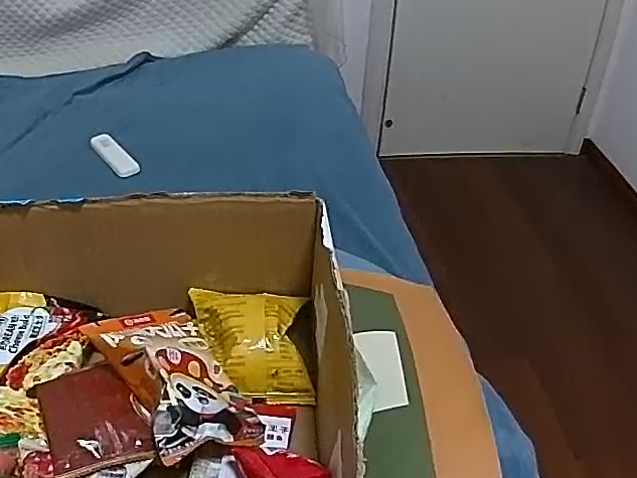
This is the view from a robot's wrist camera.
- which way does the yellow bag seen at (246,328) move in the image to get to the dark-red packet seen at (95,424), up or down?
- down
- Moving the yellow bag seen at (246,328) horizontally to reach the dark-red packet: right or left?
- left
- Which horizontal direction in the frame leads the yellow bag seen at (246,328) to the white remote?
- left
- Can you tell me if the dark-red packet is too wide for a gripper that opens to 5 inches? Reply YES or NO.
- NO
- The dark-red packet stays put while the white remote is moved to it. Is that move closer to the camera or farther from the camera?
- closer
